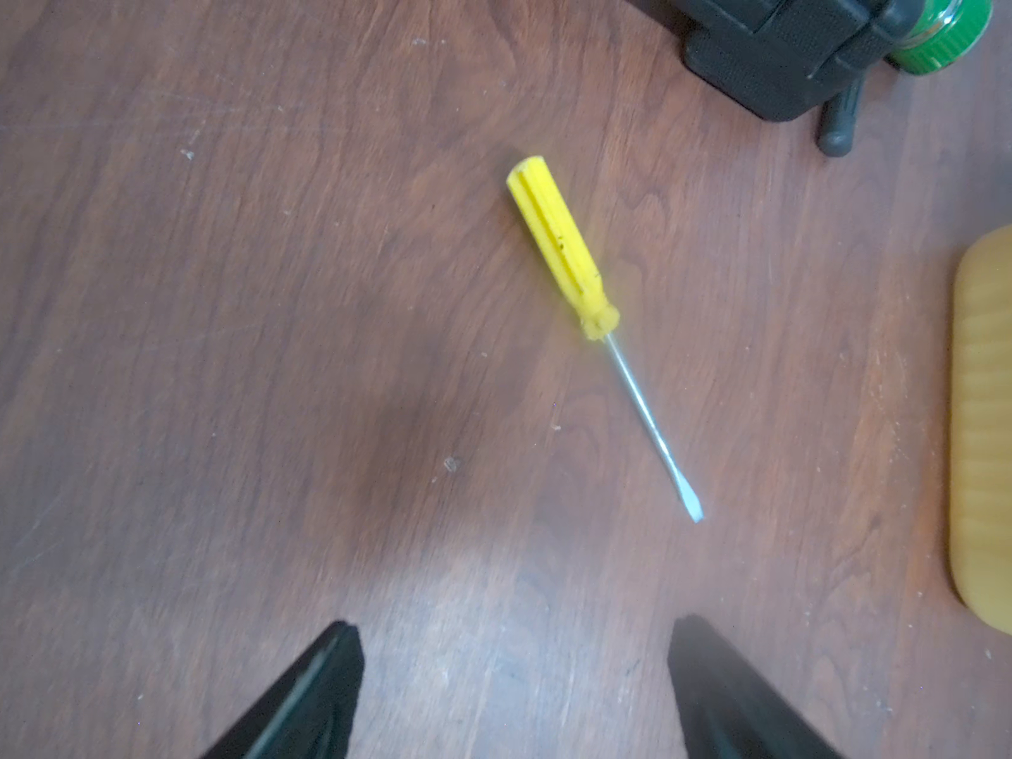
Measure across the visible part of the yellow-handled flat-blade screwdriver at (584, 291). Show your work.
Physical span ≈ 16.4 cm
Edge pixels: (520, 162), (699, 520)
Apparent span = √((699 − 520)² + (520 − 162)²) = 400 px
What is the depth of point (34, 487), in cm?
12.3
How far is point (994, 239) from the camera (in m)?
0.250
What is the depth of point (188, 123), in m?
0.139
